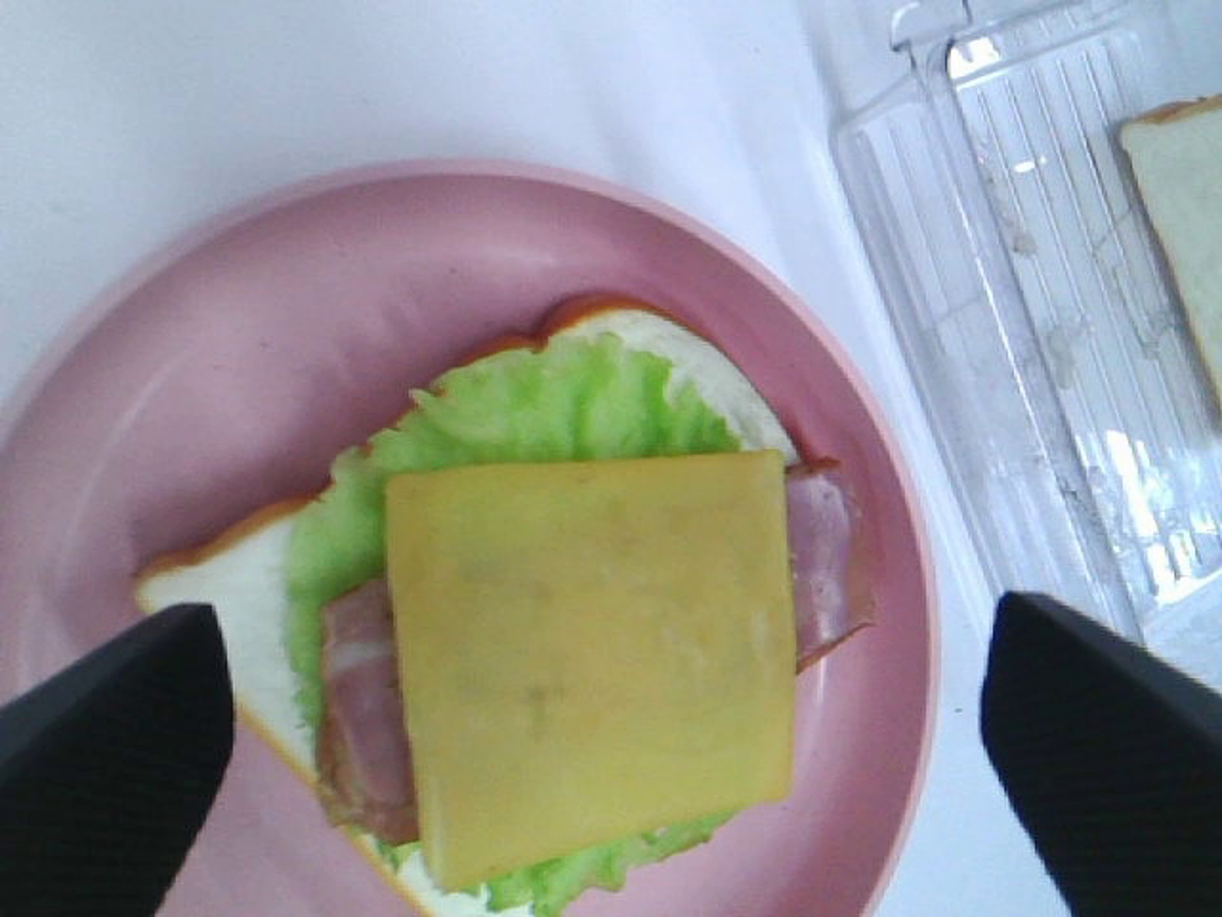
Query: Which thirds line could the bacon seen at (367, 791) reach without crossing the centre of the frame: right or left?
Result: left
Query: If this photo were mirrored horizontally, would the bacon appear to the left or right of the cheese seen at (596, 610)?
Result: right
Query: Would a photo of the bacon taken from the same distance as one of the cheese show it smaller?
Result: yes
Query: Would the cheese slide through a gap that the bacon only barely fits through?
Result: no
